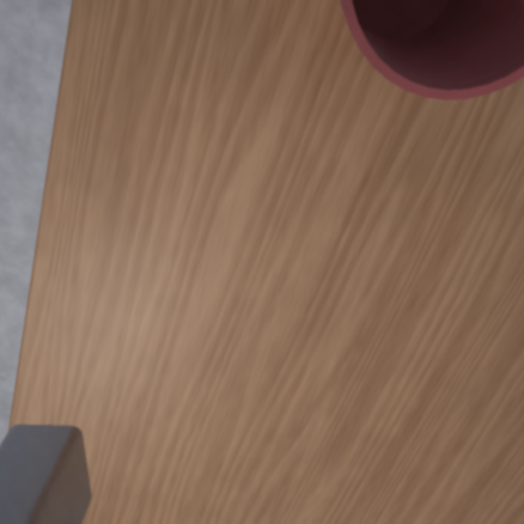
fingertips to the surface at (422, 299), forward component along the tool axis only? Give it in cm. Leave out the unit.
19.6
How far is the surface at (448, 493) from the end of the gripper fingers? Give it in cm. Leave out the unit.
32.1
Please say whether the surface at (422, 299) lies to the right of the robot's hand. Yes or no?
yes
